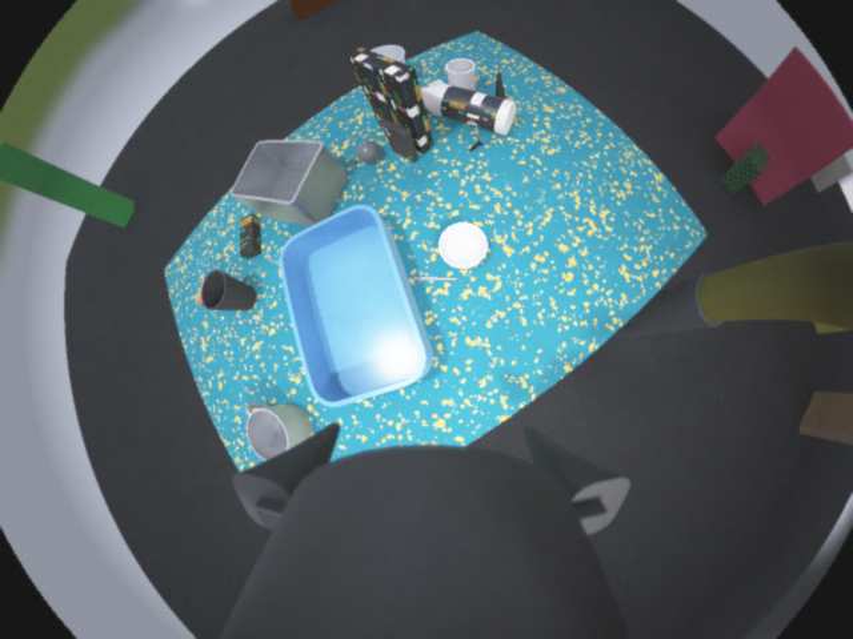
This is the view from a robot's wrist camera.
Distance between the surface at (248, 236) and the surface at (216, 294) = 11.9 centimeters
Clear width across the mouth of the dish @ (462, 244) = 6.2 centimeters
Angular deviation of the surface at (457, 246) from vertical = 90 deg
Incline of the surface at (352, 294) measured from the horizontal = 0 deg
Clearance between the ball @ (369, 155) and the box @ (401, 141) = 1.8 centimeters
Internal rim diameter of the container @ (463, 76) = 4.4 centimeters
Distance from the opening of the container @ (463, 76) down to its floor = 6.9 centimeters
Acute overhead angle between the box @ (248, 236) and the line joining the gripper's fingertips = 75 deg
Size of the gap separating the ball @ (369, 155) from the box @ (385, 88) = 4.0 centimeters
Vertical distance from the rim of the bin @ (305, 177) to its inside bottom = 9.2 centimeters
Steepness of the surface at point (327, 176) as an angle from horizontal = 90 deg
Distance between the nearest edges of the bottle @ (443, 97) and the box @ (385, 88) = 3.8 centimeters
